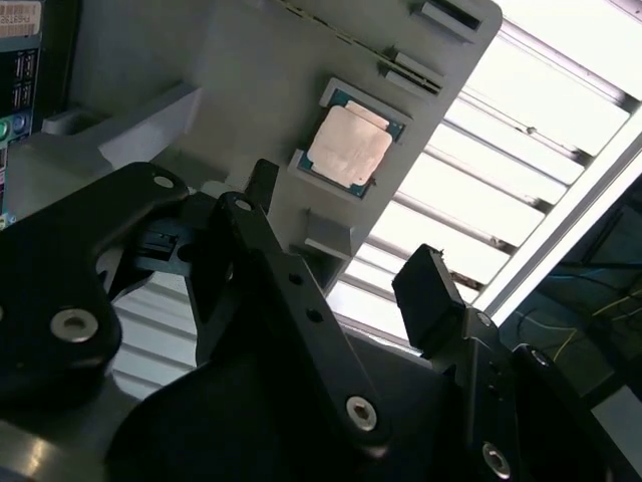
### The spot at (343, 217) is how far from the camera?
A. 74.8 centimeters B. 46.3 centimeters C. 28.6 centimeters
C

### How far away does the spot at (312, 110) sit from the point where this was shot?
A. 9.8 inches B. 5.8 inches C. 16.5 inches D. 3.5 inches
A

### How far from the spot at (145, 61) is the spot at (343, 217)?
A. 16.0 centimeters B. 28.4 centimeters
A

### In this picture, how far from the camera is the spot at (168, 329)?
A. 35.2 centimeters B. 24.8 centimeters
A

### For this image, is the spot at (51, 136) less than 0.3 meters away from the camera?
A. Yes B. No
A

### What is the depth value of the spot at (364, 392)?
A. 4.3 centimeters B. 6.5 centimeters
B

